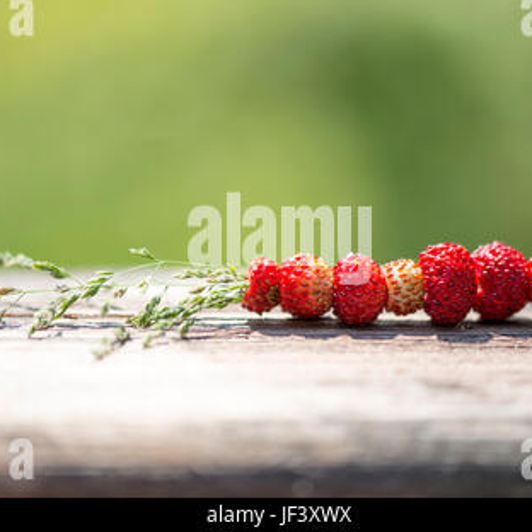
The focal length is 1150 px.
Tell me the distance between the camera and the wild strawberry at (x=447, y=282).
About 21.2 centimeters

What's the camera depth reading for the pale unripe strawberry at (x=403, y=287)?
About 21.5 centimeters

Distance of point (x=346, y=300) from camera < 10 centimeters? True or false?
False

